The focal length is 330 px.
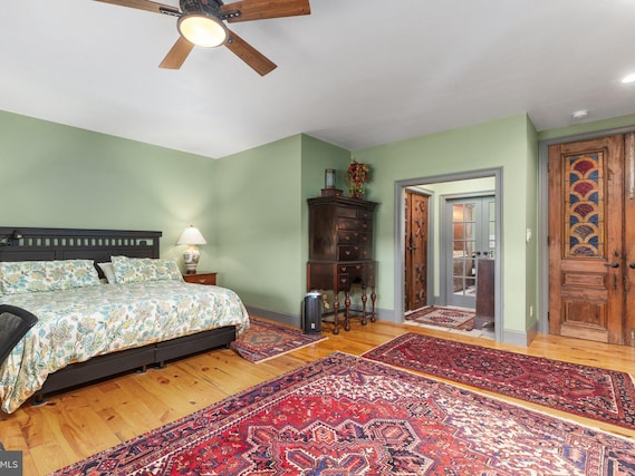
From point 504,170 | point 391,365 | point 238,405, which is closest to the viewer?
point 238,405

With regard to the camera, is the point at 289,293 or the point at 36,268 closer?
the point at 36,268

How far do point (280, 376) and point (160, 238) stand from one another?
331 cm

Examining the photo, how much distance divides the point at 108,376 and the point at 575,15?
442 centimetres

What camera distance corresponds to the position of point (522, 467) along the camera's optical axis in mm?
1774

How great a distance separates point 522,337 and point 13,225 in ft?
19.8

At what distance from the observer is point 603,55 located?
2701 mm

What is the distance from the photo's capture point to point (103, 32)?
7.63 ft

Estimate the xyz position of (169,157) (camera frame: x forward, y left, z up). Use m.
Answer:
(5.20, 2.40, 1.29)

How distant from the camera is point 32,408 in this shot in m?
2.25

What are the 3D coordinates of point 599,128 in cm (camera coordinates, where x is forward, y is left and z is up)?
(409, -335, 130)

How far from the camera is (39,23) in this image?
2.22m

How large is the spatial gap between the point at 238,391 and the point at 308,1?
2720 mm

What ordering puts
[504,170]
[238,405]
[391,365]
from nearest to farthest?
[238,405] < [391,365] < [504,170]

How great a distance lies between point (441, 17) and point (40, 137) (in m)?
4.55

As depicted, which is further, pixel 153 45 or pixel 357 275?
pixel 357 275

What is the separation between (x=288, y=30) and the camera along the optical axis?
2339 mm

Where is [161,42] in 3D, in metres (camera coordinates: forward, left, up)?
(2.47, 1.20, 1.50)

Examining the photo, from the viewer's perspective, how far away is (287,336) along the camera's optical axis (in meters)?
4.02

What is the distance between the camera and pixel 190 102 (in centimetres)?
349

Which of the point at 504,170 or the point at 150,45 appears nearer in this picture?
the point at 150,45

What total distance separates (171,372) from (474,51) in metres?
3.71

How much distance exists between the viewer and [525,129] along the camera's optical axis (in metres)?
3.83
